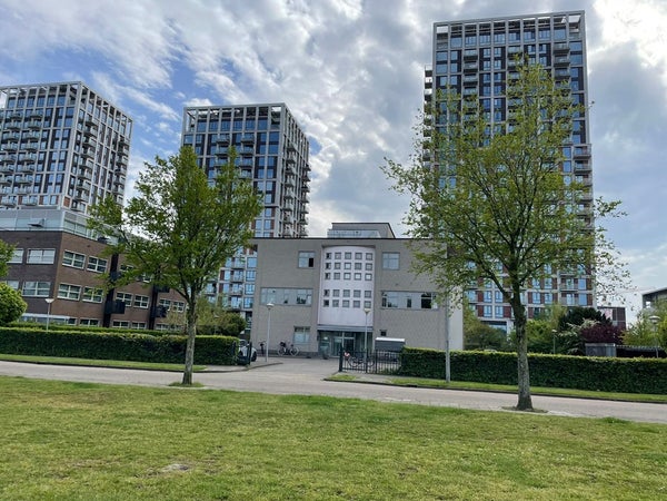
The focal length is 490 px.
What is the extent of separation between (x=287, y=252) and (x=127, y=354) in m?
25.6

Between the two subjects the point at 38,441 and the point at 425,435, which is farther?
the point at 425,435

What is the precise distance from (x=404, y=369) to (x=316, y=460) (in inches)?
905

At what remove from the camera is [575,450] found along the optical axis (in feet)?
25.9

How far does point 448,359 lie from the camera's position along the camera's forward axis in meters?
24.6

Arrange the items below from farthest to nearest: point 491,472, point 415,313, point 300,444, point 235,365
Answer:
1. point 415,313
2. point 235,365
3. point 300,444
4. point 491,472

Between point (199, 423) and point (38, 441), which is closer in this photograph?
point (38, 441)

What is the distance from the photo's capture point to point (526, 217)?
15.7 m

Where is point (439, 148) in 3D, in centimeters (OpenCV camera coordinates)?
(366, -351, 1697)

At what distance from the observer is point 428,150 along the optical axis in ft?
57.3

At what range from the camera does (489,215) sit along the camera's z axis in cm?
1561

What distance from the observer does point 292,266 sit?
53.3 m

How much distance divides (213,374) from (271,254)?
30850mm

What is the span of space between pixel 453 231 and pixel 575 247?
3.77 meters

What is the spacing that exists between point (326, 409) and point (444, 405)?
16.8 feet

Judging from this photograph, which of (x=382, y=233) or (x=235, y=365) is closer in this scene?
(x=235, y=365)

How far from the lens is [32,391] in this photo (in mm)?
11961

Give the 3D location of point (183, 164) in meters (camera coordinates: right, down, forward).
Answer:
(-5.31, -3.06, 17.47)

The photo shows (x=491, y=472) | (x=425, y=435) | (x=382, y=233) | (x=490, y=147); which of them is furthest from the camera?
(x=382, y=233)

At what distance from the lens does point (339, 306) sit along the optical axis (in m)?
52.0

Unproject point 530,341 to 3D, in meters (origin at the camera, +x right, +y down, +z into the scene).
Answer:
(24.99, 11.48, 62.34)

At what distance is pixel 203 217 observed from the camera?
17.4 metres

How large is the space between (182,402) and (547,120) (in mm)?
13869
